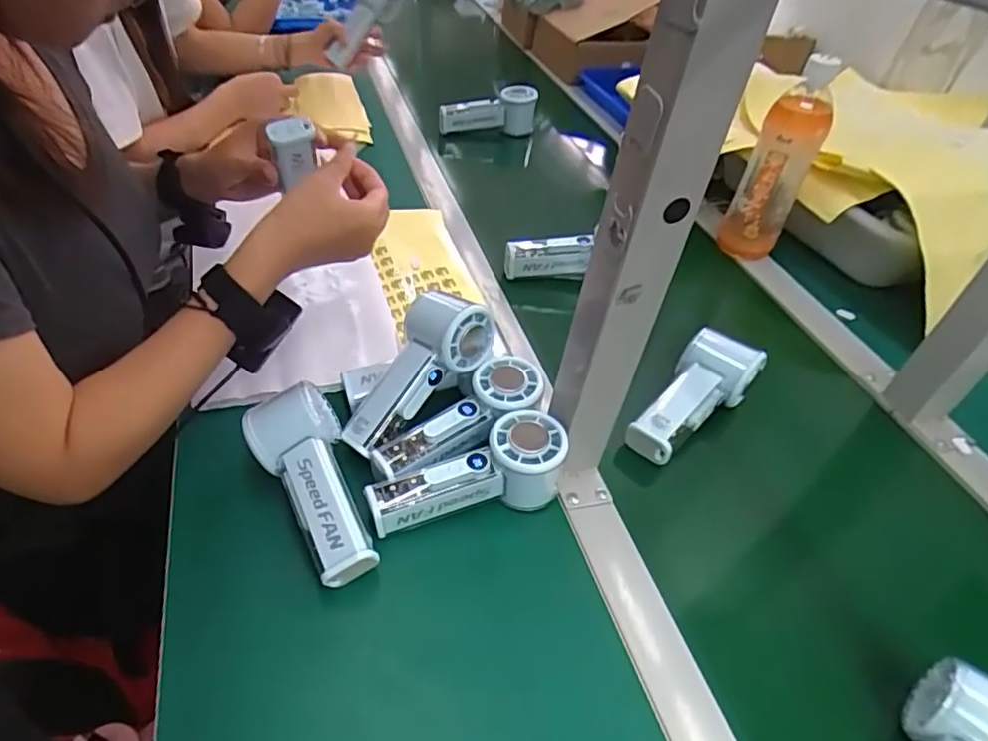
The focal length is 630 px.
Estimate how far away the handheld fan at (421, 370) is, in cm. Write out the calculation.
Opposite edges: (456, 297), (367, 458)
Real size: about 15.1 cm
Size in the image = sqrt((456 - 367)^2 + (458 - 297)^2) = 184 px
Depth = focal length * real size / size in the image = 630 * 15.1 / 184 = 51.7 cm
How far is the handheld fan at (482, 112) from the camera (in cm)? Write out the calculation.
Opposite edges: (438, 110), (535, 110)
Real size: about 15.0 cm
Size in the image = 535 - 438 = 97 px
Depth = focal length * real size / size in the image = 630 * 15.0 / 97 = 97.4 cm
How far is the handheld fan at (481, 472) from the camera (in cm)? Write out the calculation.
Opposite edges: (363, 492), (567, 455)
Real size: about 15.5 cm
Size in the image = sqrt((567 - 363)^2 + (492 - 455)^2) = 207 px
Depth = focal length * real size / size in the image = 630 * 15.5 / 207 = 47.2 cm
